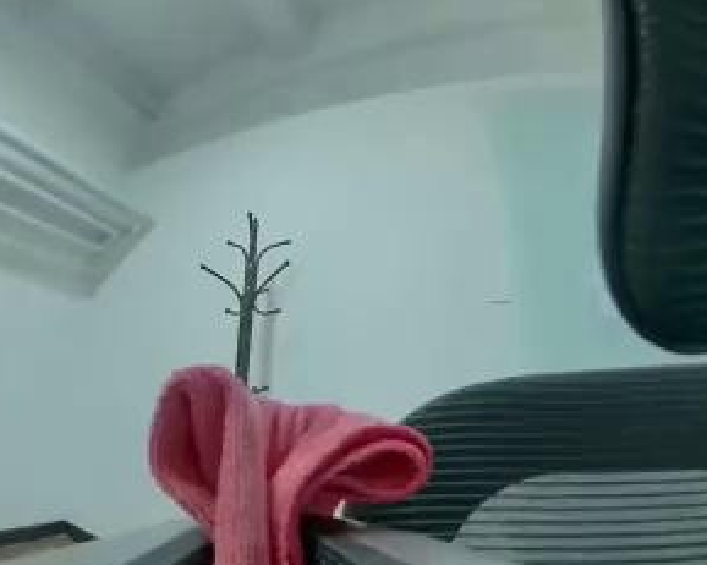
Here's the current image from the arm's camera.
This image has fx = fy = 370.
* **the spot at pixel (201, 174) distance from viewpoint:** 2.02 m.
* **the spot at pixel (162, 275) camera distance:** 1.85 m.
* **the spot at pixel (585, 133) depth from viewpoint:** 1.45 m.
* **proximity winner the spot at pixel (365, 248) vs the spot at pixel (307, 99):** The spot at pixel (365, 248).
* **the spot at pixel (265, 130) camera depth:** 1.99 m.
* **range to the spot at pixel (488, 534):** 0.12 m.
